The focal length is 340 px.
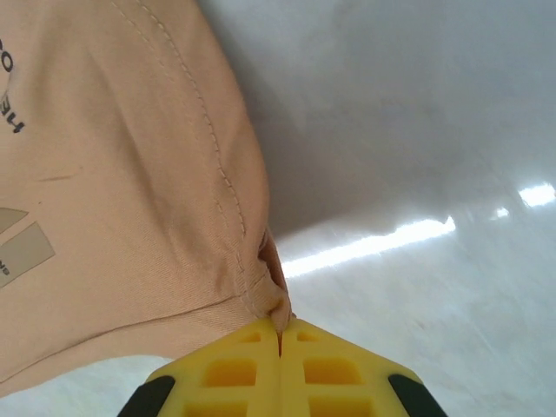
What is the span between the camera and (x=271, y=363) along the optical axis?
0.07m

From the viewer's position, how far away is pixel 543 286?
106 mm

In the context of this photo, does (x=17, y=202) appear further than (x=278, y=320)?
Yes

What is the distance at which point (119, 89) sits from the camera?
0.12 meters

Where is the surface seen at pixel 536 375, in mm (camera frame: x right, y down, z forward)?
(93, 59, 120)

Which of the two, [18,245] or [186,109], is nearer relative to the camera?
[186,109]

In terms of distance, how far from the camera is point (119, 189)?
134 millimetres

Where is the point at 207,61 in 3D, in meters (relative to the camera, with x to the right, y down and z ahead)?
(-0.020, -0.045, 0.104)

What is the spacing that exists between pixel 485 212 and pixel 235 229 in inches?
3.23

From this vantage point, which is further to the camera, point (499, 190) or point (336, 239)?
point (336, 239)

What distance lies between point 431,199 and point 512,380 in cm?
7.9

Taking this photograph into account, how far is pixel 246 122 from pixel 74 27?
0.07m

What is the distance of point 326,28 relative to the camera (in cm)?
9.2

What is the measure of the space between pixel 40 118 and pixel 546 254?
0.18 meters

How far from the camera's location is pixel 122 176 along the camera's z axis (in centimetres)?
13.1

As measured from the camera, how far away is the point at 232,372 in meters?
0.07

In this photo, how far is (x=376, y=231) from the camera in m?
0.11

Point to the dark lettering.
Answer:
(10, 120)
